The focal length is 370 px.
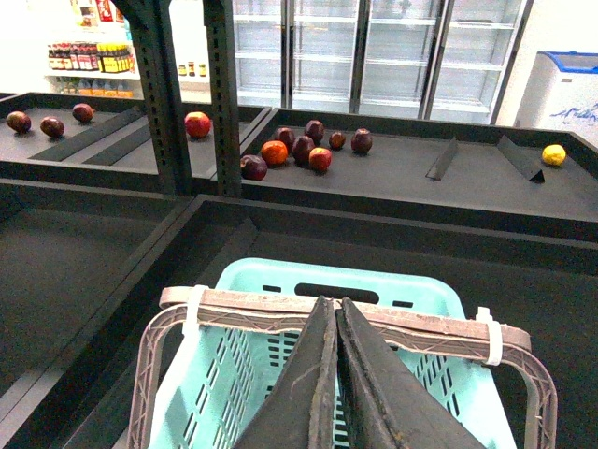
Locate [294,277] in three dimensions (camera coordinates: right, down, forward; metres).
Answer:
(-0.005, 0.062, 0.478)

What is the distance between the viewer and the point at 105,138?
58.80 inches

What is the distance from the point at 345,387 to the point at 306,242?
0.790 meters

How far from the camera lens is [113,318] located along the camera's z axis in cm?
58.3

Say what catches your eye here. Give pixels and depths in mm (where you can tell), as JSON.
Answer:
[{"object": "back shelf", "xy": [402, 182]}, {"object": "handle", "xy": [420, 323], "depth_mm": 252}, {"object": "basket", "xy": [272, 271], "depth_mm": 479}]

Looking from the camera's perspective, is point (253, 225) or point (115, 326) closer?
point (115, 326)

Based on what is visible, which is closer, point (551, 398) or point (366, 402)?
point (366, 402)

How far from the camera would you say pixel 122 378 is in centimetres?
54.1

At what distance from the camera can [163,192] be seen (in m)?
0.937

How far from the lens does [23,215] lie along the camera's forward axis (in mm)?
973

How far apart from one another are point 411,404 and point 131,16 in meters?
0.832

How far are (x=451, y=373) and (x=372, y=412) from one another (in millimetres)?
359

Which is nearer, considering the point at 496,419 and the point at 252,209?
the point at 496,419

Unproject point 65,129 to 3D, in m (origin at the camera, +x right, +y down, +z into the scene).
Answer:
(-0.950, -0.406, 1.509)

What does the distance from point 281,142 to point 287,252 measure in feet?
1.778

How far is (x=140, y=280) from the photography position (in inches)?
25.49

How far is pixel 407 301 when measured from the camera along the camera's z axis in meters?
0.469

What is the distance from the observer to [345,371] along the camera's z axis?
0.272 feet
